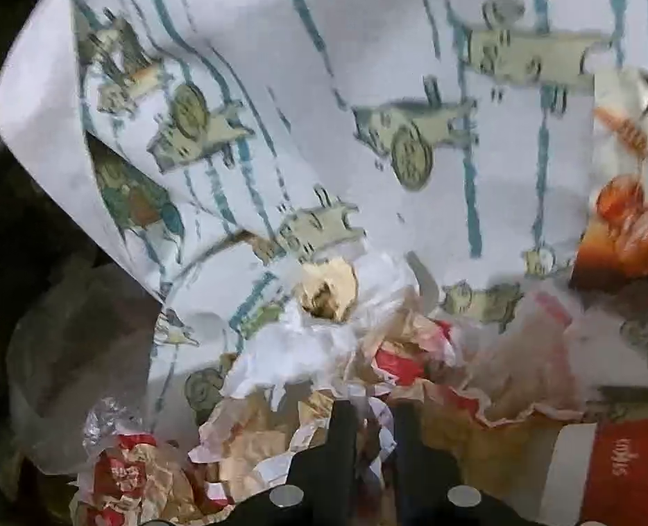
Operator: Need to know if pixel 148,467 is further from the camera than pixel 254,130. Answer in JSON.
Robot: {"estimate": false}
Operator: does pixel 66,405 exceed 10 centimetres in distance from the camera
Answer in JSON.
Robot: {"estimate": true}
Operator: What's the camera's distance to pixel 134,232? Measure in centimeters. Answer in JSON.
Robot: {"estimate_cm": 23.2}
